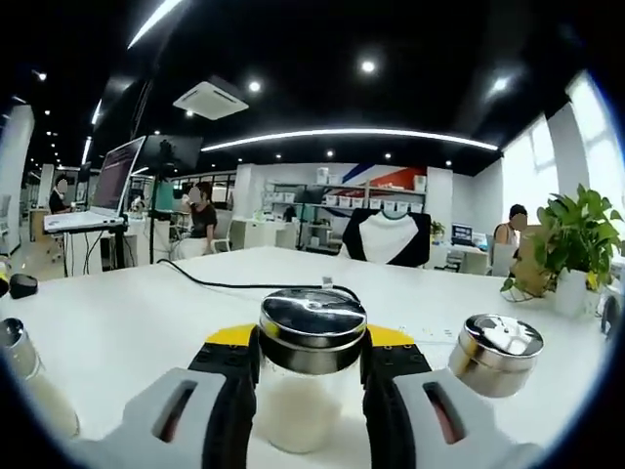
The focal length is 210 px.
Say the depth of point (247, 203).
5.29m

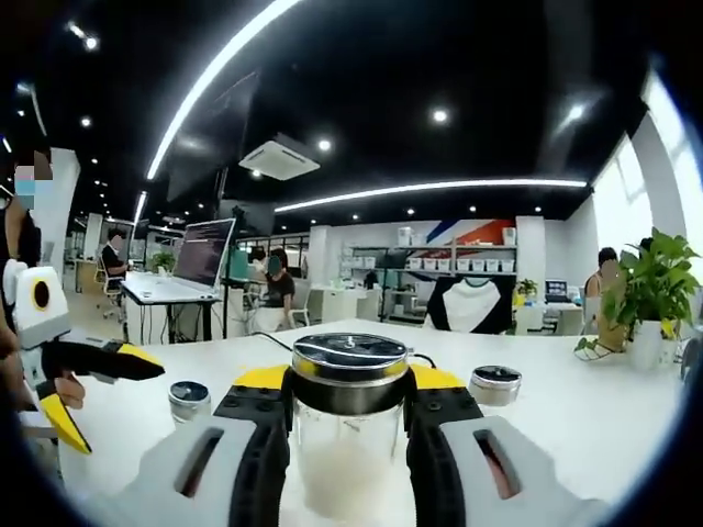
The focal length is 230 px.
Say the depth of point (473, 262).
4.32m

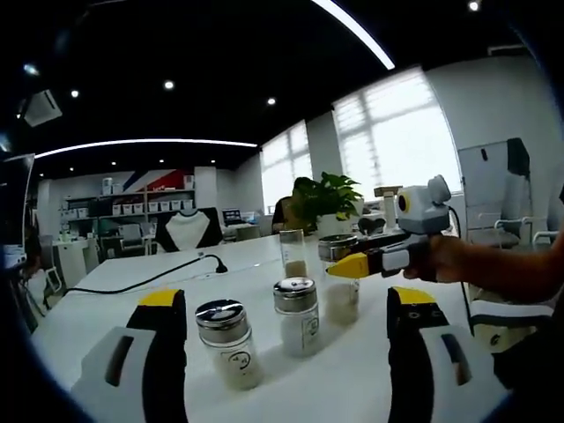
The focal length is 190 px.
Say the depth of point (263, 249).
0.86m

